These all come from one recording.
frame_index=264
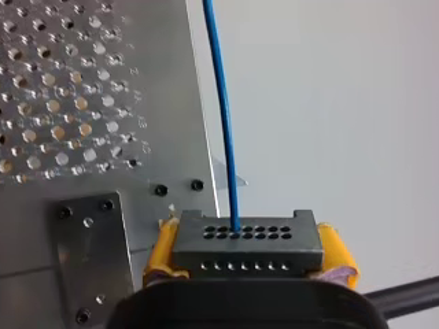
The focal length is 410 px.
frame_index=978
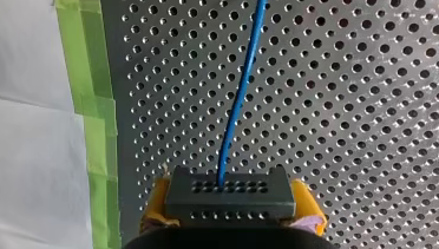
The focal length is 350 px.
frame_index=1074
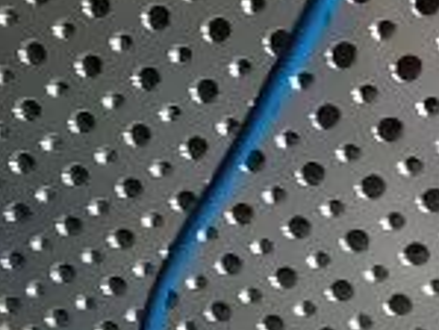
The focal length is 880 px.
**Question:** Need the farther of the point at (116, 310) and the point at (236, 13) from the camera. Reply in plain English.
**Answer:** The point at (116, 310), it's more distant.

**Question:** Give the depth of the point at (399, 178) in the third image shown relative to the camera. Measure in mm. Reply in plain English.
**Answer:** Depth: 296 mm.

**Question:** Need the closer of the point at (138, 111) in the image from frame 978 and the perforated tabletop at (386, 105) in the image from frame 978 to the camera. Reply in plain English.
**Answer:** The perforated tabletop at (386, 105) in the image from frame 978, by the look of it.

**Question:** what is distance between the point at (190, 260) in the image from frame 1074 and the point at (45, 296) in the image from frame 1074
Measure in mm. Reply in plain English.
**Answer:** roughly 60 mm

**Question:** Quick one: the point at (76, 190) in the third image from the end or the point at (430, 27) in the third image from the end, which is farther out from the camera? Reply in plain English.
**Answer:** The more distant is the point at (430, 27) in the third image from the end.

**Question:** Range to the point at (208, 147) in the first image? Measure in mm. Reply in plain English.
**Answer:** 344 mm, roughly.

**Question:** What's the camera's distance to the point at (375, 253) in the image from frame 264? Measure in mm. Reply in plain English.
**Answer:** Roughly 409 mm from the viewpoint.

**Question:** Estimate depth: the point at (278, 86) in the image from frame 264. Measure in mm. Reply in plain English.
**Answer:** Approximately 371 mm.

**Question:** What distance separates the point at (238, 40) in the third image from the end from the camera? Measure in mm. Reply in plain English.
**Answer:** Depth: 358 mm.

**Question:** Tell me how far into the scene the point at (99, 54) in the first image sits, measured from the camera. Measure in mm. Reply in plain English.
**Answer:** 328 mm.

